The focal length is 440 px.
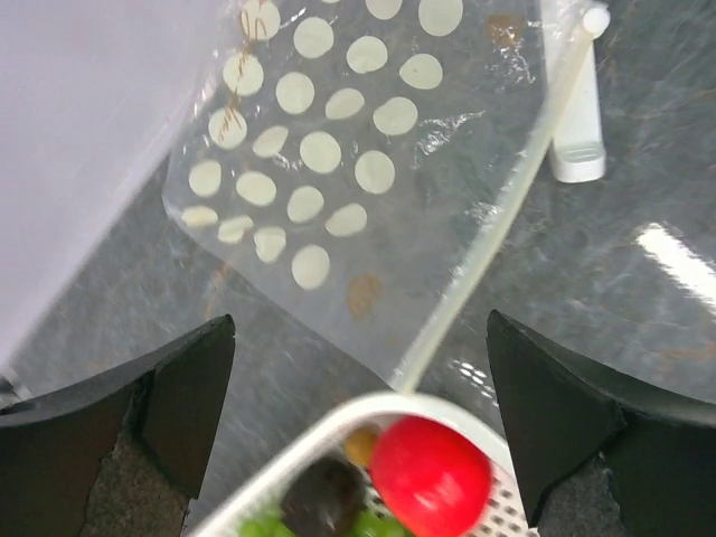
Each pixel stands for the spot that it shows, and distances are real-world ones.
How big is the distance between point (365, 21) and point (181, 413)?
0.328 m

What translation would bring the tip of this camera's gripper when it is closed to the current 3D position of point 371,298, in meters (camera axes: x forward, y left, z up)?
(0.192, -0.007, -0.003)

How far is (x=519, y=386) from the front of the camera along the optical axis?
11.7 cm

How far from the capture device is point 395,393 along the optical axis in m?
0.250

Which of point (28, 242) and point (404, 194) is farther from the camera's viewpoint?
point (28, 242)

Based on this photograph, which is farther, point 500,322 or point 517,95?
point 517,95

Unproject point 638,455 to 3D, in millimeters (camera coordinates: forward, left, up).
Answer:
(67, -42, -29)

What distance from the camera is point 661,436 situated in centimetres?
6.2

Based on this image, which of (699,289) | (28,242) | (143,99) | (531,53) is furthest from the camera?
(28,242)

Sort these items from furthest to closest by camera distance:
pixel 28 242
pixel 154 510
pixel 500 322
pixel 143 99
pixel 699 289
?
pixel 28 242 → pixel 143 99 → pixel 699 289 → pixel 500 322 → pixel 154 510

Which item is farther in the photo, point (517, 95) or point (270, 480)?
point (517, 95)

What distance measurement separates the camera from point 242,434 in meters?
0.378

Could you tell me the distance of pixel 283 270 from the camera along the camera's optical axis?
36.3cm

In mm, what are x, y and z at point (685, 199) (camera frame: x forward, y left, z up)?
(279, -206, 45)

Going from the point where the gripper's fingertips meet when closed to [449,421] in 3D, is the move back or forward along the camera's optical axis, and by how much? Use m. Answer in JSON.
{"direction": "forward", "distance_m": 0.089}

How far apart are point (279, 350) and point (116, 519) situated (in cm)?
28.8

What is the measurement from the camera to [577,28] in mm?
276

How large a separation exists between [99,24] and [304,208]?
18.5 cm

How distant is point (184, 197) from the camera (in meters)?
0.390

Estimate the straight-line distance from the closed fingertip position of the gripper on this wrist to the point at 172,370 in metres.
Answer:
0.065

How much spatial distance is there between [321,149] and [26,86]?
0.661 ft

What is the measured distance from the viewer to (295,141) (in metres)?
0.357

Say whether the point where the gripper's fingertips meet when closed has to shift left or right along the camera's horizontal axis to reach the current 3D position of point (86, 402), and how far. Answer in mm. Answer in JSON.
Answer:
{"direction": "left", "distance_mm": 48}

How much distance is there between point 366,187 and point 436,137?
64mm

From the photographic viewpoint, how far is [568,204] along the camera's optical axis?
299 mm

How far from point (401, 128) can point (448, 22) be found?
82 mm

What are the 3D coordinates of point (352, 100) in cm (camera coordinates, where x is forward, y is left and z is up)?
(34.2, 0.9, 13.3)
